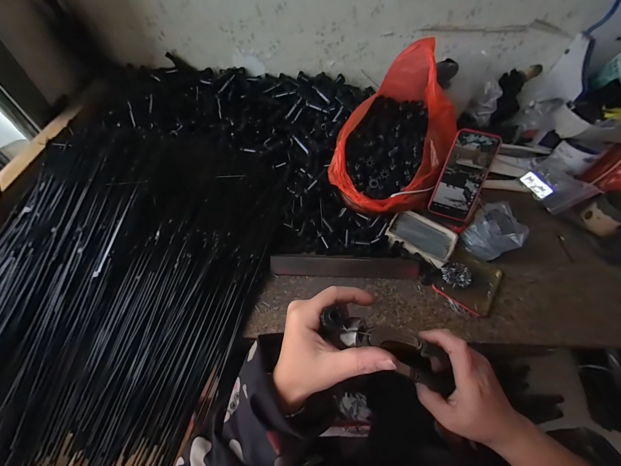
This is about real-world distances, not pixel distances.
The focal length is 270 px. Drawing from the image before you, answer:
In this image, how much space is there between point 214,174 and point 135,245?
0.206m

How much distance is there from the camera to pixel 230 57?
2.336ft

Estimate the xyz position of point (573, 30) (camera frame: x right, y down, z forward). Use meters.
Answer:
(0.630, -0.484, 0.643)

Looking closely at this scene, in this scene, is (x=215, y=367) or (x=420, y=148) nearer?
(x=215, y=367)

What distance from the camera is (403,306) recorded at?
49.4cm

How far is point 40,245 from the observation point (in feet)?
1.393

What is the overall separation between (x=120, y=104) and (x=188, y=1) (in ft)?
0.945

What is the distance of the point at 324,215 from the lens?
0.567m

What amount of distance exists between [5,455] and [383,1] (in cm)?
99.2

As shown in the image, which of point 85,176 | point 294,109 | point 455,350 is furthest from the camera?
point 294,109

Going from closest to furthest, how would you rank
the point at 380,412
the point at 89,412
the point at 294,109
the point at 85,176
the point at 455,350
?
the point at 455,350
the point at 89,412
the point at 85,176
the point at 380,412
the point at 294,109

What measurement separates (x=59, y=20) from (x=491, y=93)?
1.007 metres

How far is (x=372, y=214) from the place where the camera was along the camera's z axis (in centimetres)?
57.4

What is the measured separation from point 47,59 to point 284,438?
87.8 cm

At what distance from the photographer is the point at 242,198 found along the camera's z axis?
1.824 ft

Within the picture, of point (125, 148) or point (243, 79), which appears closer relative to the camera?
point (125, 148)

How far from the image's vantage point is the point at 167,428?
37.4 centimetres

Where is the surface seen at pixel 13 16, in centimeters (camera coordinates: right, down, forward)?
(-58.8, -42.8, 53.3)

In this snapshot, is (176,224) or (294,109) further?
(294,109)

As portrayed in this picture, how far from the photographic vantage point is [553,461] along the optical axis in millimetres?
254

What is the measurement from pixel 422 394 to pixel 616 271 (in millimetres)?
828

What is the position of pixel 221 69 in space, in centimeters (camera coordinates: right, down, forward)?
(-24.3, -44.5, 73.2)

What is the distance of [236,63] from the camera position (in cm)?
72.3
